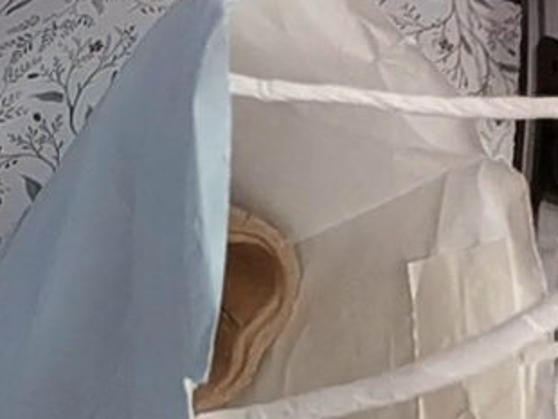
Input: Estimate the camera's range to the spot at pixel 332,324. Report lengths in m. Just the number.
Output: 0.239
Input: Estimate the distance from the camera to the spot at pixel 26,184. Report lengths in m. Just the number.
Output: 0.443
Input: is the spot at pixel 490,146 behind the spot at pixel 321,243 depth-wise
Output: yes
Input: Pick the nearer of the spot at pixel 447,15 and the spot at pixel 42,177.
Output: spot at pixel 42,177
